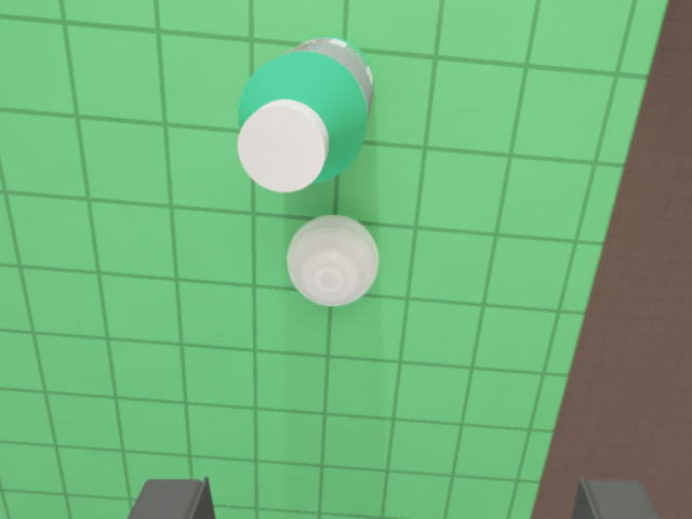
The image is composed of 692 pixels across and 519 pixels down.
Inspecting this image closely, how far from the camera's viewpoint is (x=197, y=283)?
16.08 inches

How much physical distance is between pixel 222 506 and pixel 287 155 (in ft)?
1.295

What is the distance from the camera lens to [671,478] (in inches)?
53.09

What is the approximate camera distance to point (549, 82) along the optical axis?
0.332 m

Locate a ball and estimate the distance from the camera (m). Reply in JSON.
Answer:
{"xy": [332, 260], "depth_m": 0.333}

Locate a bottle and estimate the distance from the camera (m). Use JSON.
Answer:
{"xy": [294, 122], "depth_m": 0.196}

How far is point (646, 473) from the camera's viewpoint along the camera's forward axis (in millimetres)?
1347

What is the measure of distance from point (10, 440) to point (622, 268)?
1059 millimetres

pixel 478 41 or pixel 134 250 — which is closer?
pixel 478 41

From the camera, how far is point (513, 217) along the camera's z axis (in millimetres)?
369

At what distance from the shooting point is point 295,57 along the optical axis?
231 mm

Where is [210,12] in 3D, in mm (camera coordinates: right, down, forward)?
(-76, -140, 333)

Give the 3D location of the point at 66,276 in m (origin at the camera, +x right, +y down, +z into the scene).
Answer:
(-0.193, 0.012, 0.414)

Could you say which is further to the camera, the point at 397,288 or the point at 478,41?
the point at 397,288

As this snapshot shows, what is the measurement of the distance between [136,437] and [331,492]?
16.3 centimetres

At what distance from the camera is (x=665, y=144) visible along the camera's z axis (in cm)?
102.0

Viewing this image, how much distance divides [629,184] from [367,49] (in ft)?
2.936

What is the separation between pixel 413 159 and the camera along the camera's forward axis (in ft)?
1.177
